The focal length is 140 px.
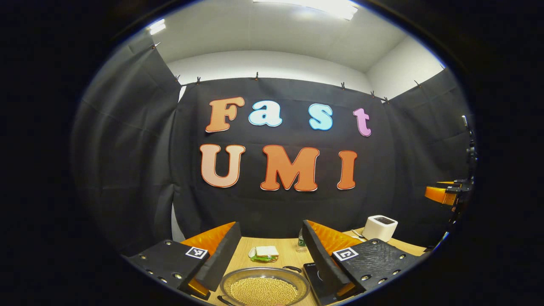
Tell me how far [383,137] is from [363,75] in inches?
45.81

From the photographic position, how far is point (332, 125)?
818mm

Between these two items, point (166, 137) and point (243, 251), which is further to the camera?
point (166, 137)

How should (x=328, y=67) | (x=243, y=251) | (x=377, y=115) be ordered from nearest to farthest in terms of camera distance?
1. (x=243, y=251)
2. (x=377, y=115)
3. (x=328, y=67)

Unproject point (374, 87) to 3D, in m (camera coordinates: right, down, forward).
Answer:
(1.284, -0.962, 1.129)

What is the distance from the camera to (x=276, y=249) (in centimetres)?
55.0

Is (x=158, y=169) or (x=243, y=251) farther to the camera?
(x=158, y=169)

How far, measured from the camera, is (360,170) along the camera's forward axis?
78.6 centimetres

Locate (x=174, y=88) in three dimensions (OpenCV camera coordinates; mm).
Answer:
(-811, -633, 773)

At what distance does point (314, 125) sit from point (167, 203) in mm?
1130

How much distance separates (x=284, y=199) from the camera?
2.585ft

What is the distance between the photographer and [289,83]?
2.896ft

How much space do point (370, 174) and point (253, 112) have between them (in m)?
0.953

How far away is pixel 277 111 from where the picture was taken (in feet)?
2.785

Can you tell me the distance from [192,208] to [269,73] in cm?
149.6

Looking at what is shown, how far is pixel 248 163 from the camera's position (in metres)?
0.801

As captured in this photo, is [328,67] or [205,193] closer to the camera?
[205,193]

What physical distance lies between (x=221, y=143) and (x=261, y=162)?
11.31 inches

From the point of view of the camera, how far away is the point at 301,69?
116.7 centimetres

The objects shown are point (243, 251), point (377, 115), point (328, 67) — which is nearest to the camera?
point (243, 251)

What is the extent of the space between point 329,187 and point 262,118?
0.656 metres

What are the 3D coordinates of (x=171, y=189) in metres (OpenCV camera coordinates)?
(-0.674, 0.263, 0.705)

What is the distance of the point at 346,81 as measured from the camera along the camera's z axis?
45.79 inches
